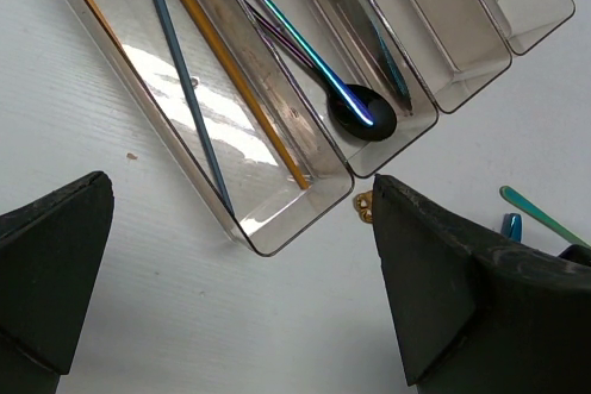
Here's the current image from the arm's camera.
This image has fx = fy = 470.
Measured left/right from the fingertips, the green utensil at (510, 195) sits 222 mm right.
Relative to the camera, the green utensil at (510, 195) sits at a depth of 397 mm.
